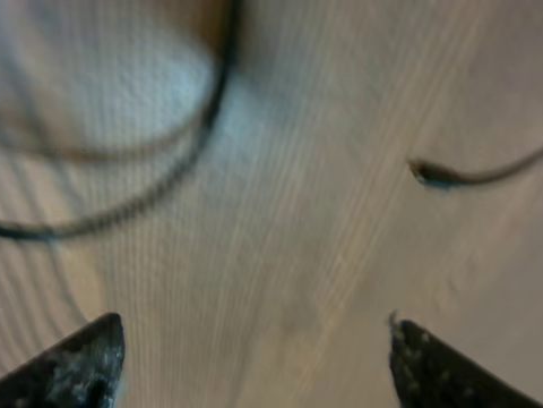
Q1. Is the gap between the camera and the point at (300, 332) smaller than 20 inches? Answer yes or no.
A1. Yes

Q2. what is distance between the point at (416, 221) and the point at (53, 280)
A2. 8.0 inches

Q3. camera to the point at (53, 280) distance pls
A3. 6.3 inches

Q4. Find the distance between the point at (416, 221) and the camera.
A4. 9.1 inches

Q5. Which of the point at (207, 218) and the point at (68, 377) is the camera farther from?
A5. The point at (207, 218)

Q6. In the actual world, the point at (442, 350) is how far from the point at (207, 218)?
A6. 4.6 inches

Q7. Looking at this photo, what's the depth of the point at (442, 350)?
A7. 2.9 inches

